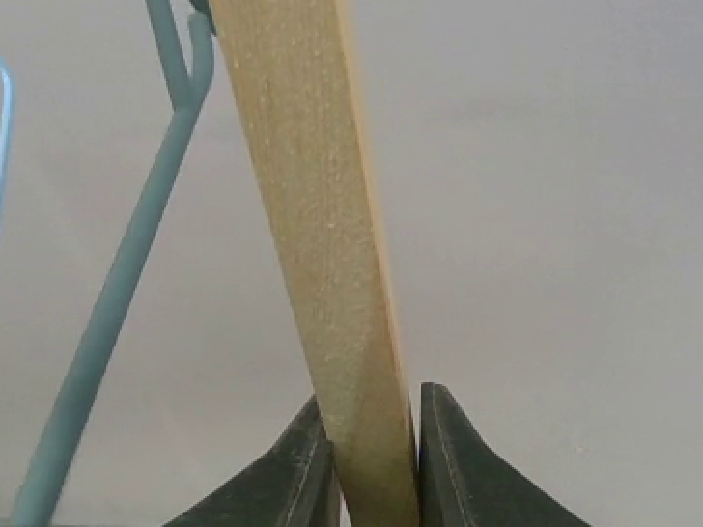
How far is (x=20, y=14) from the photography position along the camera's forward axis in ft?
1.16

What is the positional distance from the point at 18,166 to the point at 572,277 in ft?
0.97

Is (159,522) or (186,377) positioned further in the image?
(159,522)

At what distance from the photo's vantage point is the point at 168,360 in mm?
492

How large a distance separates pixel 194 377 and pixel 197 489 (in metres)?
0.14

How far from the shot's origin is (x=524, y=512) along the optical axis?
0.08 meters

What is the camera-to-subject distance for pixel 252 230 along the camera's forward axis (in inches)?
15.86

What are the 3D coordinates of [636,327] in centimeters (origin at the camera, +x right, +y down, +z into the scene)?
(14.4, 3.2, 37.5)

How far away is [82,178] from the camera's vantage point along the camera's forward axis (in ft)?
1.34

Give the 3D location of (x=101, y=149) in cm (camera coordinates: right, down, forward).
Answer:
(-12.6, -5.7, 39.2)

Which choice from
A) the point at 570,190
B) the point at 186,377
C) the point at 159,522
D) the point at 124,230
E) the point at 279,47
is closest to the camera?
the point at 279,47

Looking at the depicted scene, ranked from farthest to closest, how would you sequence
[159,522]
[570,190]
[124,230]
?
[159,522] > [124,230] > [570,190]

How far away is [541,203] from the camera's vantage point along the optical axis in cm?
34.3

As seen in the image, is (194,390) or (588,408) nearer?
(588,408)

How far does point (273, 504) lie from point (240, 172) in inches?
12.05

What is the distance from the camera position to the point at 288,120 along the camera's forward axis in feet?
0.28

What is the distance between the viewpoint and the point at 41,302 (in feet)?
1.59

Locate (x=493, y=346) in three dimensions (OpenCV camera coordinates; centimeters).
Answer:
(7.7, 4.5, 40.9)

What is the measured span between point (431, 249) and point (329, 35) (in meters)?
0.30

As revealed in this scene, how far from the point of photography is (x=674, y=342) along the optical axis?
375mm

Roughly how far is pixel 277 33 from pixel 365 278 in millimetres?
31

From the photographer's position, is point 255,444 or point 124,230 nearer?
point 124,230

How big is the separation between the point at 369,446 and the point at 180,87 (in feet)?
0.93
